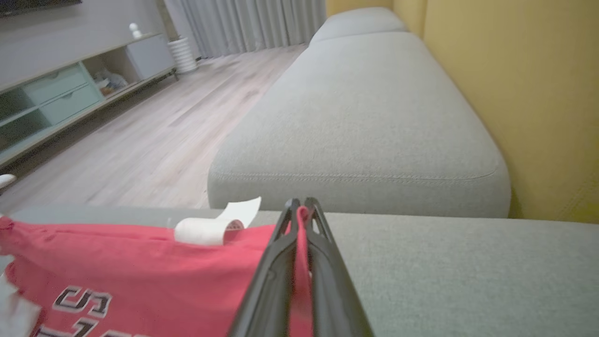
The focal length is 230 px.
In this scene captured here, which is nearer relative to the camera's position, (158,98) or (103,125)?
(103,125)

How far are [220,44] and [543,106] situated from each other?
377.2 cm

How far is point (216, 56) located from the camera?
3.347 metres

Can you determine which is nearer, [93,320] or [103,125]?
[93,320]

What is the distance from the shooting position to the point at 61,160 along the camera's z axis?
1468 mm

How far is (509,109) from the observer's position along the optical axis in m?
0.408

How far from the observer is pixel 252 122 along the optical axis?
0.537 meters

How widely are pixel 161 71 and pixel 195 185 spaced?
2.032 meters

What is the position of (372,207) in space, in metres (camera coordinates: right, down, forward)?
(0.116, 0.033, 0.370)

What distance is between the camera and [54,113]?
1516 millimetres

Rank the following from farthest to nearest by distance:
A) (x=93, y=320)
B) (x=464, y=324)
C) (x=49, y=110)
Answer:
1. (x=49, y=110)
2. (x=93, y=320)
3. (x=464, y=324)

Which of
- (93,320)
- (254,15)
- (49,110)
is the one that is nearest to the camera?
(93,320)

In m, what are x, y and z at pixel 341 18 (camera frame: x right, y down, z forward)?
(0.291, -1.177, 1.591)

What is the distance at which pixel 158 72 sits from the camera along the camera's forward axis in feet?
7.601

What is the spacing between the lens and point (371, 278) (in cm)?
20.2

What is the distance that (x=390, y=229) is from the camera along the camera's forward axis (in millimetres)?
253

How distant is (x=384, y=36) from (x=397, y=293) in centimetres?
111.9

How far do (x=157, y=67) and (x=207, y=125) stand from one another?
1.432 m

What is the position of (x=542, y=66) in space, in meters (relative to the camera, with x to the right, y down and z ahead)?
(0.370, -0.184, 0.332)

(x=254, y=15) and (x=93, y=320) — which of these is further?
(x=254, y=15)

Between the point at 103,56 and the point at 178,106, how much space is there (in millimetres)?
1020

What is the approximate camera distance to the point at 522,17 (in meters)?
0.377

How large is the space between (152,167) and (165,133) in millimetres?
404
